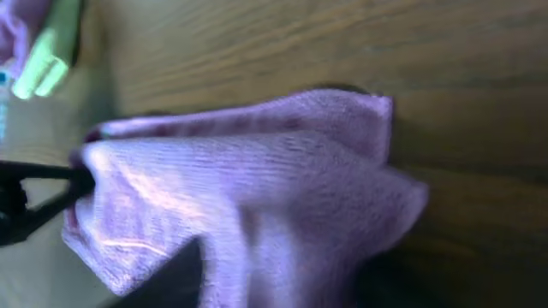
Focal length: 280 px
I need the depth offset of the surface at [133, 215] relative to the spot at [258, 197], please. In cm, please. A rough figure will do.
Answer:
The surface at [133, 215] sits 7cm further back.
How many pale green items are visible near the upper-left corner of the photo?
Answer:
There is one pale green item.
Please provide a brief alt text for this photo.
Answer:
Purple cloth on a brown wooden surface
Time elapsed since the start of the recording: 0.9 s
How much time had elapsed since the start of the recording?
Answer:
0.9 seconds
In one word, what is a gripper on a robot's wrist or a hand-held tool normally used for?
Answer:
Grasping
